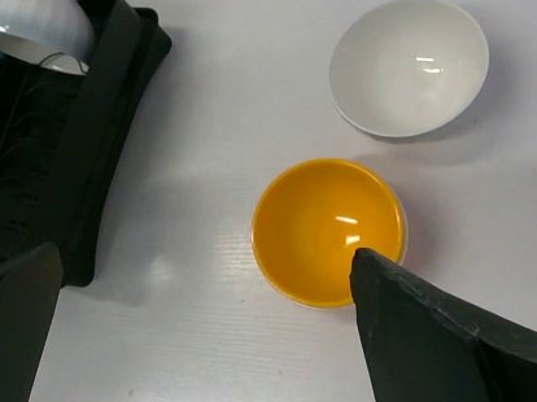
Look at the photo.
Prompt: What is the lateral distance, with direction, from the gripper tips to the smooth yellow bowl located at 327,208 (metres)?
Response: 0.091 metres to the right to line up with the smooth yellow bowl located at 327,208.

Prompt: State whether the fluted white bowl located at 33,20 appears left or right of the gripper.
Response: That's left.

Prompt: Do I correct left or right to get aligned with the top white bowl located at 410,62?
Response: I'm going with right.

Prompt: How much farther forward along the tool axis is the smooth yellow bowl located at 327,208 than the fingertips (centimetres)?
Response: Approximately 17.7 centimetres.

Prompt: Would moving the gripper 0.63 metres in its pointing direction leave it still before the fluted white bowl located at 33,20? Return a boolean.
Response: false

